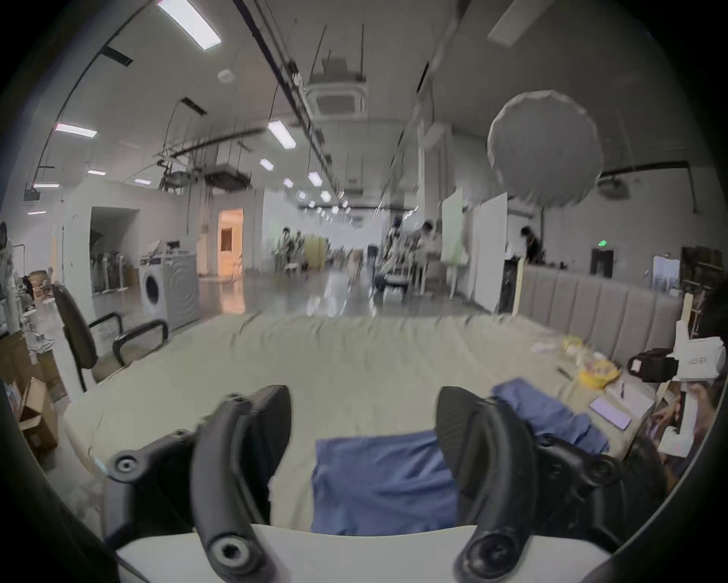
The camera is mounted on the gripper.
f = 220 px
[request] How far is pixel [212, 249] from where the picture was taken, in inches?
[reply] About 246.9 inches from the camera.
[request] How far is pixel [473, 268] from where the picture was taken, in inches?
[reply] About 144.0 inches from the camera.
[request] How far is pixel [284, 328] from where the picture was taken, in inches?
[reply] About 38.9 inches from the camera.
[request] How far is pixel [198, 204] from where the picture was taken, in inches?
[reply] About 216.0 inches from the camera.
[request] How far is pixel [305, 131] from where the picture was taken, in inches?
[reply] About 153.9 inches from the camera.
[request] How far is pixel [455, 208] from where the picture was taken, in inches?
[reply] About 156.7 inches from the camera.
